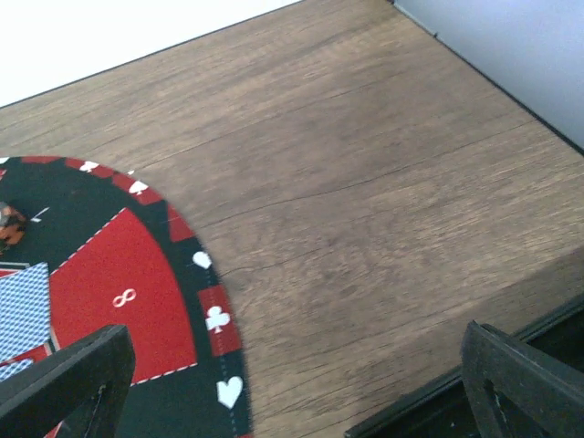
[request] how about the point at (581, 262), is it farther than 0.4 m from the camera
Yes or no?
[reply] No.
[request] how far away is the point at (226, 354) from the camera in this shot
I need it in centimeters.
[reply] It's 19.7 cm away.
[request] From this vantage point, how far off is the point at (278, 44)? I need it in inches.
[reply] Somewhere near 14.4 in.
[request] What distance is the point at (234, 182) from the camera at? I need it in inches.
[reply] Maybe 10.6 in.
